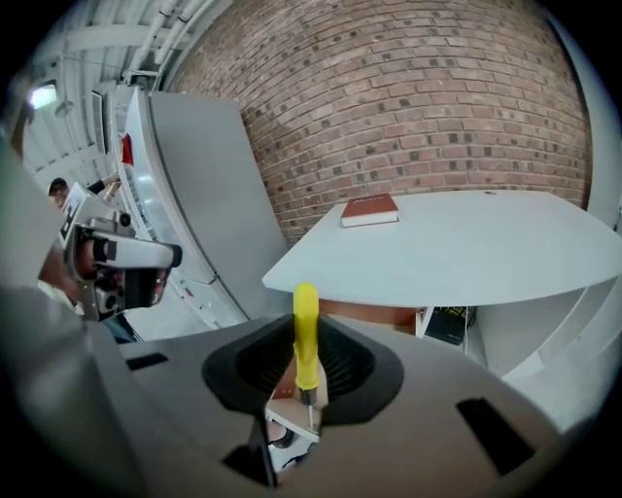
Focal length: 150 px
Work out how far the spot at <306, 160> is from the camera's viewpoint.
about 72.3 centimeters

What's the camera's distance to the yellow-handled screwdriver at <305, 335>?
about 10.4 centimeters

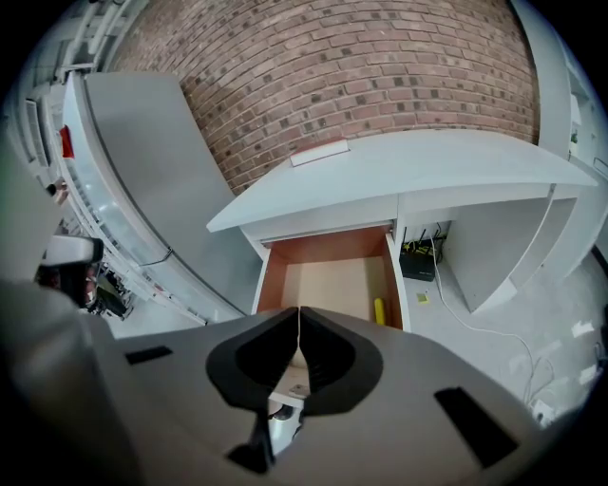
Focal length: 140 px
Work out how far the spot at <368, 178> is from the camera's viewpoint.
about 17.8 centimeters

What's the camera's distance to the spot at <217, 126>?
about 60.9 centimeters

